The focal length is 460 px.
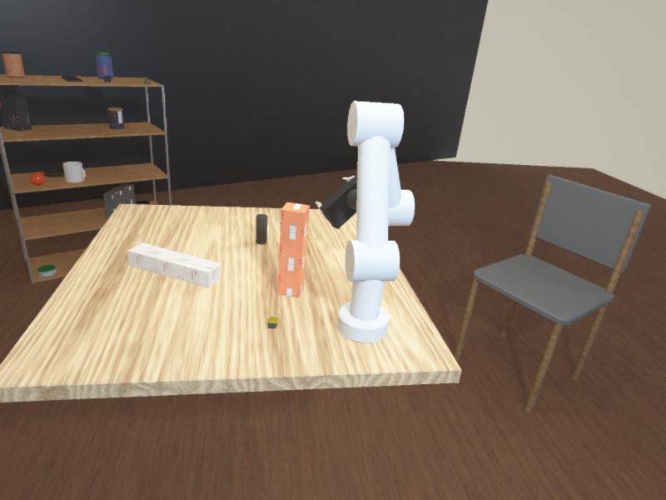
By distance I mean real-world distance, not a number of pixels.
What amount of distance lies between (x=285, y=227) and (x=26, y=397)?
47.1 cm

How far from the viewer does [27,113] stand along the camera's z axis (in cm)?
228.8

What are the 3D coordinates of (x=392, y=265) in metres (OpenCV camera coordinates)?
(0.097, 0.025, 0.746)

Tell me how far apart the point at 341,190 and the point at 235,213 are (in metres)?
0.40

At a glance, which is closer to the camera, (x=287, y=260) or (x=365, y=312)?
(x=365, y=312)

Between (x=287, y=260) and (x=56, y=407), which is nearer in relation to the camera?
(x=287, y=260)

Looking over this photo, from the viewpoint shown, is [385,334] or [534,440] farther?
[534,440]

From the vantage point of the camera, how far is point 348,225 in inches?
50.29

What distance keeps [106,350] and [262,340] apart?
9.57 inches

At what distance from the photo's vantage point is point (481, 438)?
5.691 ft

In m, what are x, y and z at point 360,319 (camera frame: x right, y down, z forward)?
(0.047, 0.120, 0.794)

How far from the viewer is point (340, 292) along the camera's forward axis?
941 millimetres

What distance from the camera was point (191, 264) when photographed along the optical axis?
3.013 ft

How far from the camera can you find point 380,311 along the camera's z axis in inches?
32.54

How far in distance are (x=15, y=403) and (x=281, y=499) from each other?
1.06 metres

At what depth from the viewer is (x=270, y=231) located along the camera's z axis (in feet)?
3.91

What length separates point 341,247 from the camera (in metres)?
1.14
